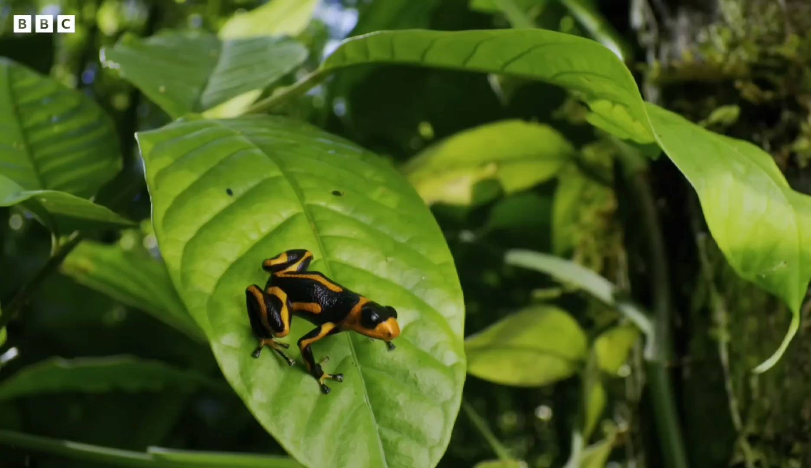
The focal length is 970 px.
A straight line from the poison dart frog seen at 311,307 to the blurred background leaf seen at 202,67 would be 0.074 metres long.
